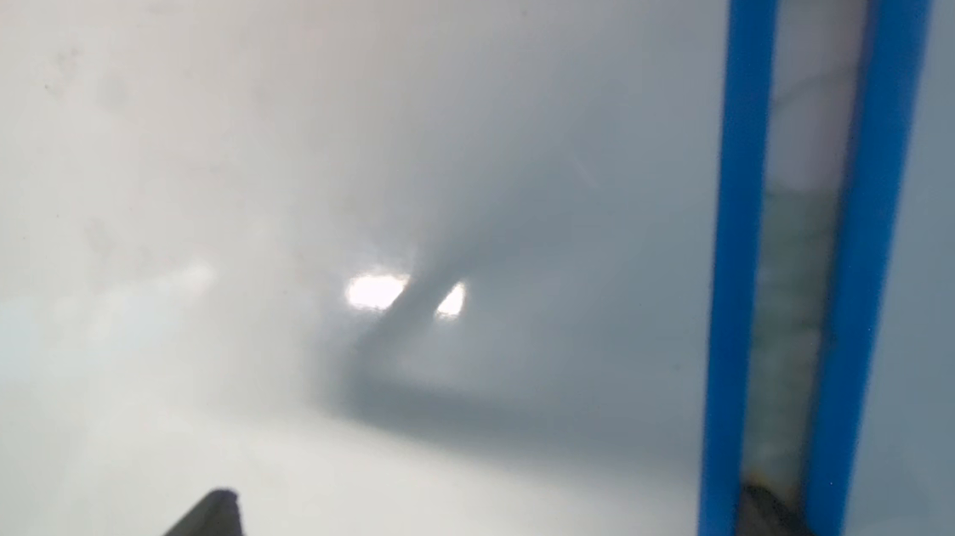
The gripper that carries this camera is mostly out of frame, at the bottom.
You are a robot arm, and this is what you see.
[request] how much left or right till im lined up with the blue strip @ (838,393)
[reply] Right: 57 millimeters.
